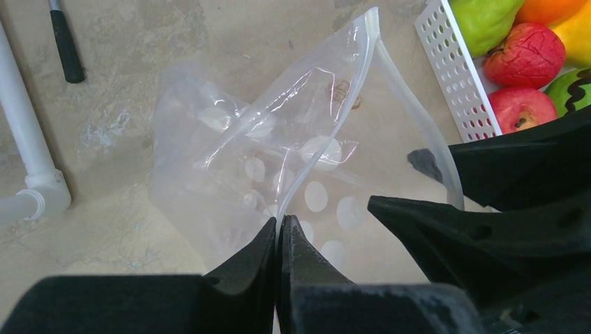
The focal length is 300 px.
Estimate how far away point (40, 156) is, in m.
0.34
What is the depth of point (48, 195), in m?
0.32
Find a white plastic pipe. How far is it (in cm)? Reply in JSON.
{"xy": [40, 201], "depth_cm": 31.4}
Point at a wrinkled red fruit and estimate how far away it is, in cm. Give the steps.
Pixel: (524, 62)
Edge pixels: (504, 40), (549, 82)
Size in the image = √((549 − 504)² + (82 − 40)²) = 62 px
True size ≈ 6.3 cm
Distance = focal length × true size / size in the image = 300 × 6.3 / 62 = 30.5 cm
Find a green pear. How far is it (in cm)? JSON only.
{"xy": [485, 17], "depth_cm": 28.6}
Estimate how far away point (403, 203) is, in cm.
16.2
